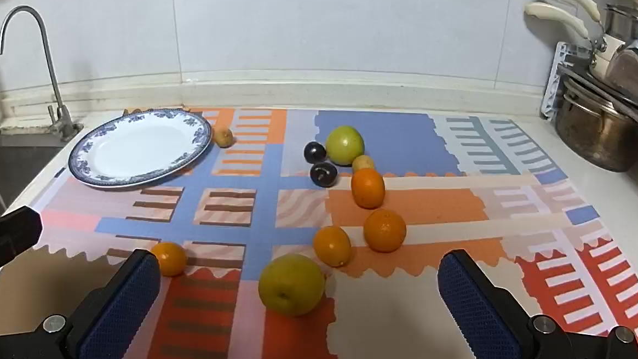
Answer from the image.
distance camera the blue-rimmed white plate
Reply in plain English.
=> Depth: 45.7 cm.
distance camera the yellow-green apple near 292,285
Reply in plain English.
=> Depth: 22.4 cm.
distance camera the green apple near 345,145
Reply in plain English.
=> Depth: 40.1 cm.
How much is the width of the yellow-green apple near 292,285? Reply in plain English.
=> Something like 4.8 cm.
